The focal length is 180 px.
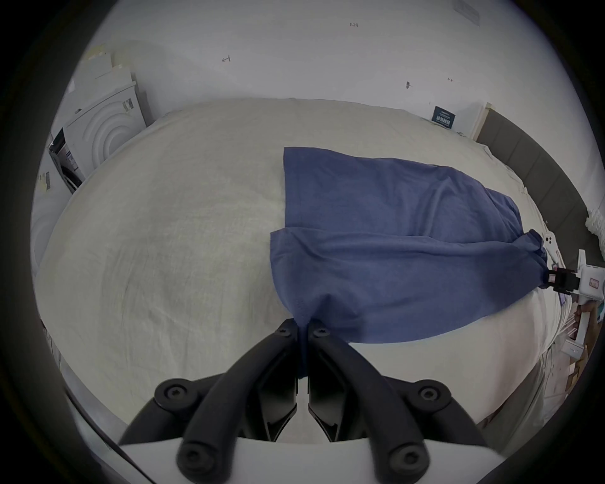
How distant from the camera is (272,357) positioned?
0.068 m

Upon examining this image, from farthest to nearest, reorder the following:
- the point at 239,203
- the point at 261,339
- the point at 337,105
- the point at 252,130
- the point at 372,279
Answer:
the point at 337,105 → the point at 252,130 → the point at 239,203 → the point at 372,279 → the point at 261,339

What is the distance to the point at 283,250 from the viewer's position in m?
0.183

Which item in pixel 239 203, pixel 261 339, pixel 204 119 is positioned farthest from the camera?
pixel 204 119

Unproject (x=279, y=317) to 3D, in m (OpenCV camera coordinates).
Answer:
(-0.023, 0.071, 0.158)

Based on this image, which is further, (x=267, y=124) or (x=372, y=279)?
(x=267, y=124)

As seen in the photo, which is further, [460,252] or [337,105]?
[337,105]

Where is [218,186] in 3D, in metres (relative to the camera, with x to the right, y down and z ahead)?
(-0.134, -0.089, 0.256)

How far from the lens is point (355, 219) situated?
22.1 centimetres

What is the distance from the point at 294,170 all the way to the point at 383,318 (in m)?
0.234

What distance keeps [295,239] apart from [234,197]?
121mm

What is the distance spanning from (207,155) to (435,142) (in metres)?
0.710

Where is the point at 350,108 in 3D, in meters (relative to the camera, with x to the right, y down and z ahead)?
(0.196, -0.547, 0.582)

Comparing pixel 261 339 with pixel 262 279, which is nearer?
pixel 261 339

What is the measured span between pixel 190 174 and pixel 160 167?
127 mm

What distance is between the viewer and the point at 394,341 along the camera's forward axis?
146 mm

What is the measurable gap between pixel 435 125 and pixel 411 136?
0.501m

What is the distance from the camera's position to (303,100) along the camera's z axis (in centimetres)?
63.9

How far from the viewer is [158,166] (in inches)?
11.98

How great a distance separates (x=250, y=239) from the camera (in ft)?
0.674

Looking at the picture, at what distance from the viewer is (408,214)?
231mm

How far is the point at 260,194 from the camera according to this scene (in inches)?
9.71

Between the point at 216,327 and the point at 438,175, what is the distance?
1.508ft
